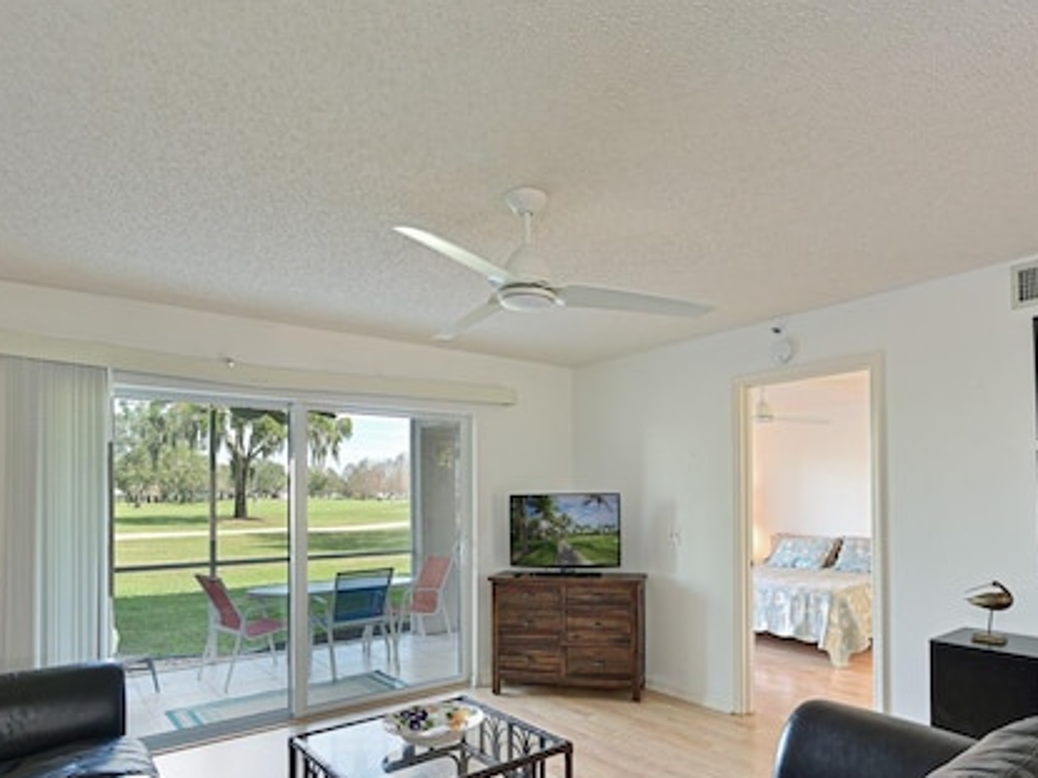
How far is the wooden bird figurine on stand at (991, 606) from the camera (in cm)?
286.5
